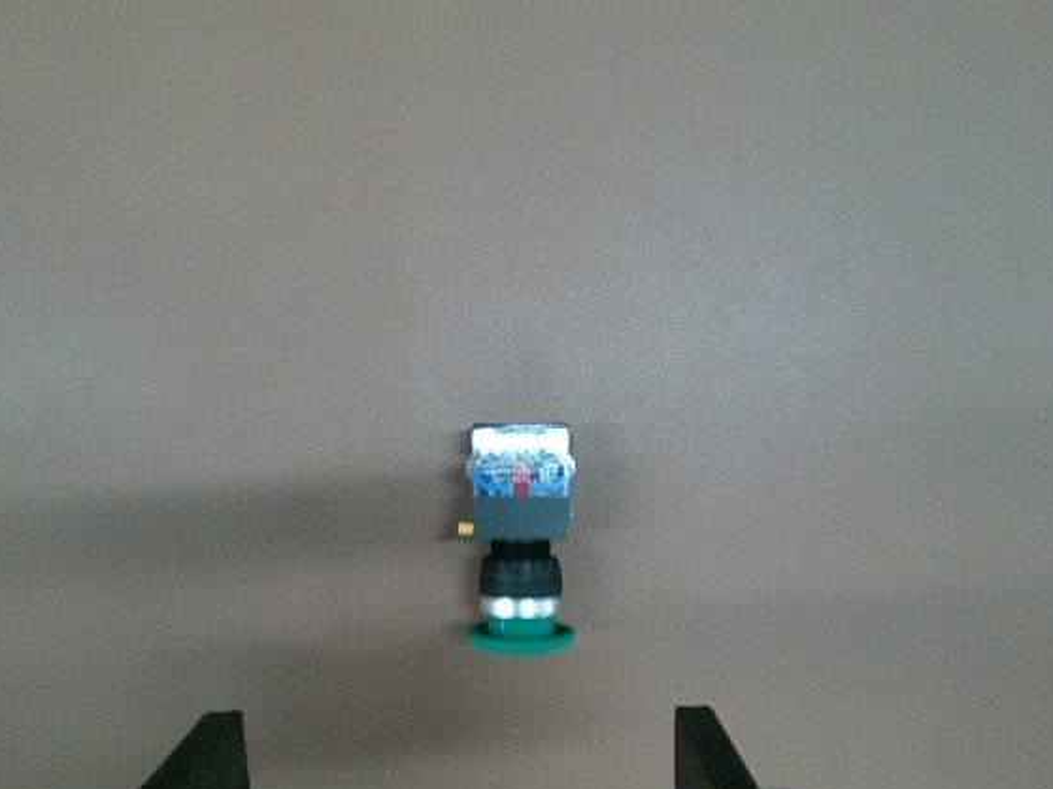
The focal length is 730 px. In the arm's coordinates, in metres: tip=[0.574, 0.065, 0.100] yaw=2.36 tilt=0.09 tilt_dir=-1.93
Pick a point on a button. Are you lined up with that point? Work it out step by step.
Button: at (519, 548)
Going straight down, the gripper lands at: (484, 619)
Offset right in the picture ≈ 0.013 m
Offset up in the picture ≈ 0.025 m
Picture right, in the arm's axes = (cos(yaw), sin(yaw)) = (cos(2.36), sin(2.36)) = (-0.710, 0.704)
Picture up, in the arm's axes = (-sin(yaw), cos(yaw)) = (-0.704, -0.710)
Move = offset right * picture right + offset up * picture up = 0.013 * (-0.710, 0.704) + 0.025 * (-0.704, -0.710) = (-0.027, -0.009) m
Goal = tip + move = (0.574, 0.065) + (-0.027, -0.009) = (0.547, 0.056) m
Distance to move = sqrt((-0.027)^2 + (-0.009)^2) = 0.028 m
Lined up (within 0.02 m)? 0.028 >= 0.02, so no
